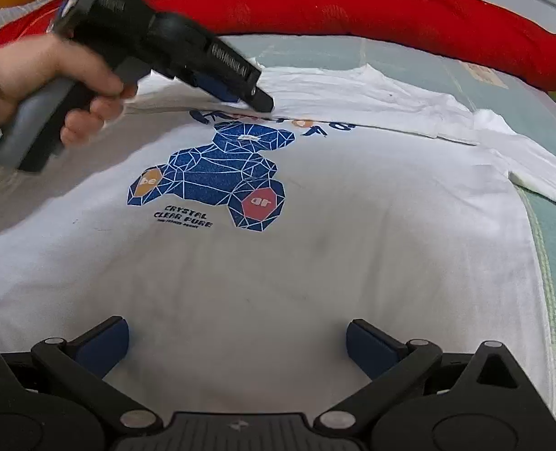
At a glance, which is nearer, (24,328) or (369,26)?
(24,328)

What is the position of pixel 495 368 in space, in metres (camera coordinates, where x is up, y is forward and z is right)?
(-0.038, 0.074, 0.062)

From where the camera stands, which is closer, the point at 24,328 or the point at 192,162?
the point at 24,328

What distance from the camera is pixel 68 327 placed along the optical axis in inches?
5.14

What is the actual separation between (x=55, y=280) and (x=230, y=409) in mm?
114

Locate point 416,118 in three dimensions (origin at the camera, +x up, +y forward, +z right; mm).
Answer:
(100, 287, 131)

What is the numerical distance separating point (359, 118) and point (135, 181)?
0.19 metres

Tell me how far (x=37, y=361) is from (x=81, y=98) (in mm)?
168

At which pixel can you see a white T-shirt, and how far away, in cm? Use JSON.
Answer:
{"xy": [295, 271], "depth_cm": 16.0}

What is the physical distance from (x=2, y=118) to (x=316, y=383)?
224 millimetres

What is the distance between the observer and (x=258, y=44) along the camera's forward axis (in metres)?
0.55

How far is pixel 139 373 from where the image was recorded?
11.9 cm

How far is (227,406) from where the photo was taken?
11.3 cm

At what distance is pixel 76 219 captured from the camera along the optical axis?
7.33 inches

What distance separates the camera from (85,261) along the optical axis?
0.525ft

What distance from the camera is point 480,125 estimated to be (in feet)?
0.98

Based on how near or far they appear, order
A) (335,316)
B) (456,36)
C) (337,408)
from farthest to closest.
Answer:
(456,36)
(335,316)
(337,408)

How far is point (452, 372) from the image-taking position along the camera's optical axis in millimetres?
81
